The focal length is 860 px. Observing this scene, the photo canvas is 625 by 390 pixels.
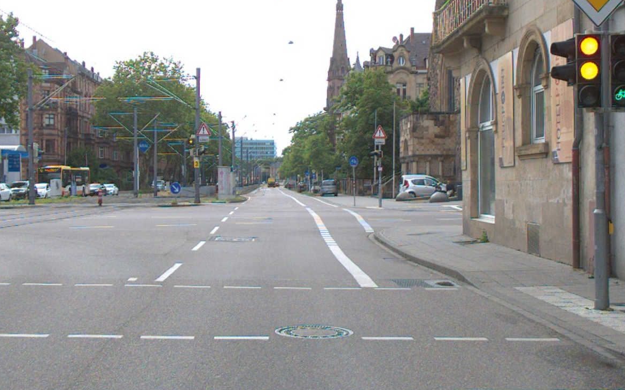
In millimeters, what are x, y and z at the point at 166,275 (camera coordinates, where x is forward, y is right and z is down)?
(13526, -2286, 1204)

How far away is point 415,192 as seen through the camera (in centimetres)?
6444

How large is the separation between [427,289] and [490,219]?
27.3 ft

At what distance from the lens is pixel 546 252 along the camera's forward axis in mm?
15481

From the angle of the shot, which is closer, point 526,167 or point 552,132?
point 552,132

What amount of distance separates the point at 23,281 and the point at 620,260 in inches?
342

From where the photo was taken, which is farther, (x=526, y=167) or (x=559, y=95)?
(x=526, y=167)

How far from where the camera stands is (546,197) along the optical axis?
15.5 meters

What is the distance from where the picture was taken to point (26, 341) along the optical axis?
7.83m

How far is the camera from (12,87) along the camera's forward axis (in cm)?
7548

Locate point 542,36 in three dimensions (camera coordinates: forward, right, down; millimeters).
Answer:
(15494, 4116, -2714)

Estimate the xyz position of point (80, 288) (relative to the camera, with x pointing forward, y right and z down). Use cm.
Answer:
(1151, -310, 119)

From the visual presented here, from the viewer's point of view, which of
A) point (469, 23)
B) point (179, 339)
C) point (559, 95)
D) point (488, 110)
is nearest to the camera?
point (179, 339)

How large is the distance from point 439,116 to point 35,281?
6231 cm

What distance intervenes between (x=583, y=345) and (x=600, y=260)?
5419mm

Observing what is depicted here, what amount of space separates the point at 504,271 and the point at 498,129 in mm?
5759

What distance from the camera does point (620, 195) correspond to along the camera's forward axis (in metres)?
12.8

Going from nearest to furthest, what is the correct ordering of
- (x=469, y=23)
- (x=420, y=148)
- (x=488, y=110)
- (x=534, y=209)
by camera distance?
1. (x=534, y=209)
2. (x=469, y=23)
3. (x=488, y=110)
4. (x=420, y=148)

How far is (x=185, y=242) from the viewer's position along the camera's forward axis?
21083 mm

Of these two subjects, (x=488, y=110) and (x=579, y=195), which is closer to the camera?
(x=579, y=195)

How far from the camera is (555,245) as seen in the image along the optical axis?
15.0m

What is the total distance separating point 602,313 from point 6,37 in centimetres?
7684

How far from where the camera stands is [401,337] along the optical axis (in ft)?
26.9
